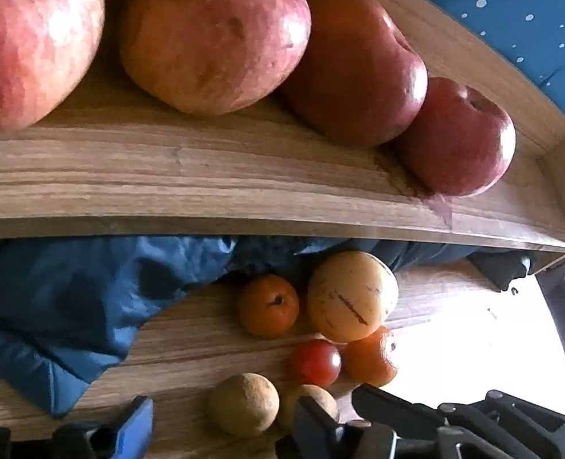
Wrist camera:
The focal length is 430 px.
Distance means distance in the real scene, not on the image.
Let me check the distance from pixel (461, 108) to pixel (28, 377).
Roughly 220mm.
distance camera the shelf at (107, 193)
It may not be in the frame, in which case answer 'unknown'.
Roughly 118mm.
